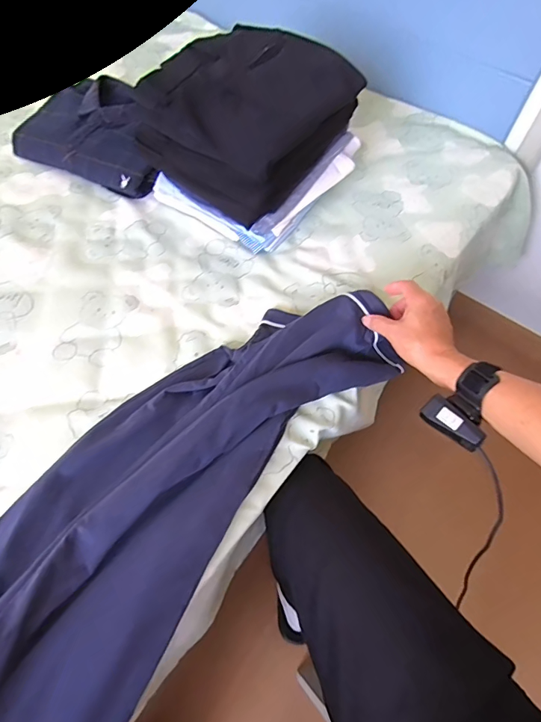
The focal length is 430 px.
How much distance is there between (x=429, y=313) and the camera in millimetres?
531

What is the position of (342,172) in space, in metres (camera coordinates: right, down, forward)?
(0.130, -0.341, 0.780)

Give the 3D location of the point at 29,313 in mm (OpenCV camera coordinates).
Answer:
(-368, -72, 660)

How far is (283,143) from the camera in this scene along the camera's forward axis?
0.624 metres

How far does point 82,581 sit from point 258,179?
0.539 meters

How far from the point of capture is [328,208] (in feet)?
2.710

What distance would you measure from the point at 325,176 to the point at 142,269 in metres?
0.355

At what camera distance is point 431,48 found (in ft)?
3.111

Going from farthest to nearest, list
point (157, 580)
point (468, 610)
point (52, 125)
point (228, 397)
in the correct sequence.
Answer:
point (52, 125) > point (468, 610) > point (228, 397) > point (157, 580)

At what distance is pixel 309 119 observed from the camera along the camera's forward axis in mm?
645

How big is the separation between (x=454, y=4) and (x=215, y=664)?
1430mm

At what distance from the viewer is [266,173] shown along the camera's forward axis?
61.2 centimetres

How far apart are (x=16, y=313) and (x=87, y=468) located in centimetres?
30.3

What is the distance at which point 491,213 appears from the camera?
85.9 cm

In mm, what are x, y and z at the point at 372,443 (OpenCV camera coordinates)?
(185, 150, 786)

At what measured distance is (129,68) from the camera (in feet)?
3.556

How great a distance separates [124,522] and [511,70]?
42.52 inches

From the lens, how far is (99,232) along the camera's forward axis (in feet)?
2.515

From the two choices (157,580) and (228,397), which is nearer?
(157,580)

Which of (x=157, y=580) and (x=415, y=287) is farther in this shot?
(x=415, y=287)

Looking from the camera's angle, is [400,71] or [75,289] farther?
[400,71]

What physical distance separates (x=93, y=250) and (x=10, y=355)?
9.12 inches

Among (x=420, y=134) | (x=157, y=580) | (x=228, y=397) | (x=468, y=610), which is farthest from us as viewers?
(x=420, y=134)
